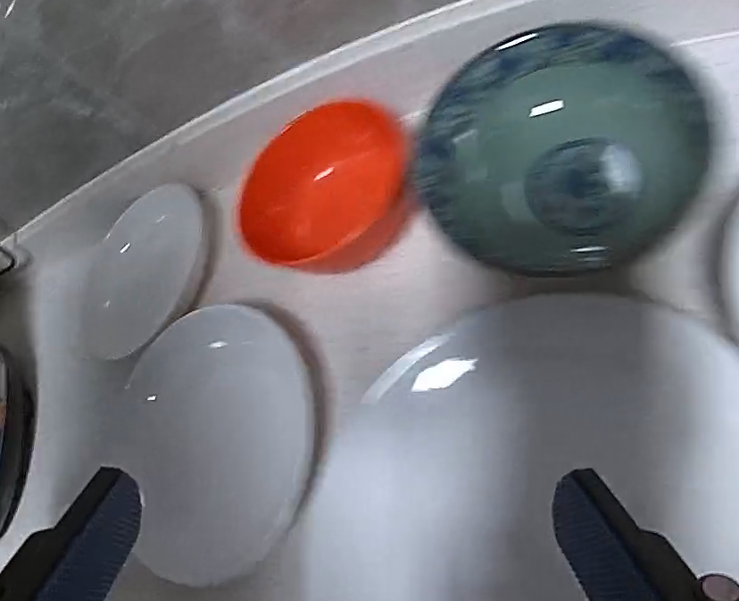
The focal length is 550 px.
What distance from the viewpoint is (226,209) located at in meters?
0.419

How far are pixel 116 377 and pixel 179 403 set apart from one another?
9.2 centimetres

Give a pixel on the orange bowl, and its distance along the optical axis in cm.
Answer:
(325, 182), 35.5 cm

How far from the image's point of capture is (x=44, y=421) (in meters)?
0.452

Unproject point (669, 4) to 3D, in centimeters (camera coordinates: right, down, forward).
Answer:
(18.3, -17.9, 25.6)

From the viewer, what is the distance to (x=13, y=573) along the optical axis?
6.8 centimetres

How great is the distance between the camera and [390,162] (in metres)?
0.333

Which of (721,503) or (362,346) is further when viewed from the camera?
(362,346)

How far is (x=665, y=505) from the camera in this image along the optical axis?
19.8cm

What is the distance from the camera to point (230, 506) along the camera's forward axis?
30.7 centimetres

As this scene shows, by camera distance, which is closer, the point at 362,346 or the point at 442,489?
the point at 442,489

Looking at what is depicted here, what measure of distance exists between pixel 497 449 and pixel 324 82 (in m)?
0.251

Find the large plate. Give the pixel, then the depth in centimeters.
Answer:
(476, 538), 23.4 centimeters

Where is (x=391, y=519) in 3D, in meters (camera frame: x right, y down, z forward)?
(0.012, 0.109, 0.257)

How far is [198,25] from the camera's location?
30.5 cm

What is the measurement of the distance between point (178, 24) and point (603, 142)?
26.8 centimetres

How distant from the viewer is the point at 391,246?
0.324m

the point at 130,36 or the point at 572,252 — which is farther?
the point at 130,36

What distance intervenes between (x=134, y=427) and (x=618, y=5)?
0.441 meters
